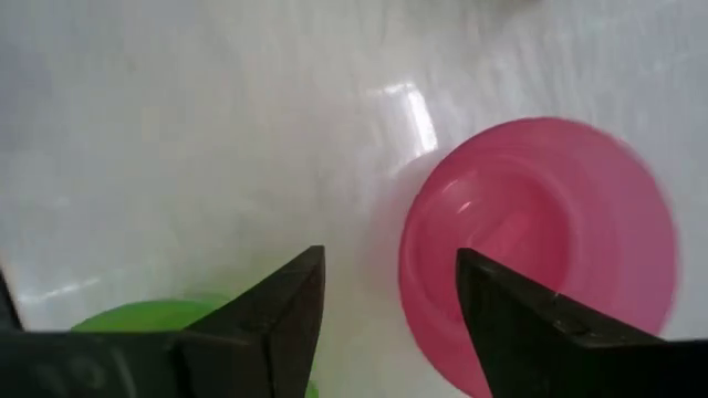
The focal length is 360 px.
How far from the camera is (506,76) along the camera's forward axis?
0.195 meters

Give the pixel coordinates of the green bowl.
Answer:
(156, 322)

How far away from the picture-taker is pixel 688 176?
20.9cm

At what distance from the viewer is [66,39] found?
17.3 centimetres

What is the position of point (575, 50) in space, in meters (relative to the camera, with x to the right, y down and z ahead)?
(0.123, -0.086, 0.199)

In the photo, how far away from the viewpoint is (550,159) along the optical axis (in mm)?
195

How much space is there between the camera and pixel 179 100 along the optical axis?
18.0cm

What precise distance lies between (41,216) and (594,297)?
300 millimetres

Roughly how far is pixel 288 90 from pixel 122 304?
0.460ft

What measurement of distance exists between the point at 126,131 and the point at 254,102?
0.066m

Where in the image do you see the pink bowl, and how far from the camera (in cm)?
(542, 254), 19.9 cm

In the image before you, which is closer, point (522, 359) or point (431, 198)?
point (522, 359)

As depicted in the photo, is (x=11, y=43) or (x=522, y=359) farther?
(x=11, y=43)

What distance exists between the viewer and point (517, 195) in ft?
0.645

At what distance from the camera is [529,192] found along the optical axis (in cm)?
19.7

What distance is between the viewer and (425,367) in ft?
0.653

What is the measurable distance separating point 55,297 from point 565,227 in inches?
10.77

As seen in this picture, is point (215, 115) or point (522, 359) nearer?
point (522, 359)

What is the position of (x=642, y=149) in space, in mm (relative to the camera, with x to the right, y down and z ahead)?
(166, -31, 206)
